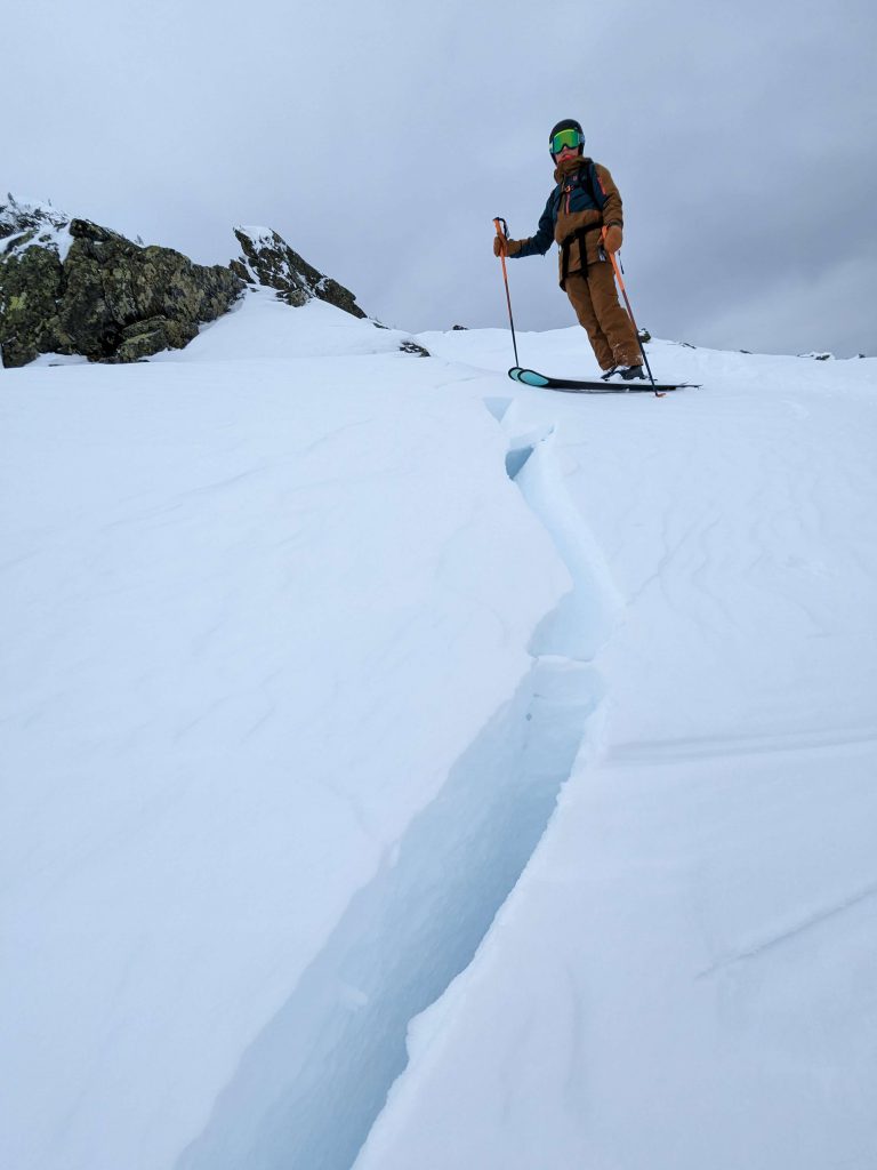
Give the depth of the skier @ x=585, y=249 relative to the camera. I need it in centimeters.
410.4
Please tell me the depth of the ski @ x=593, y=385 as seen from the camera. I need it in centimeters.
428.4
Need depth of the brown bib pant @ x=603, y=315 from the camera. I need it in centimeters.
419.9
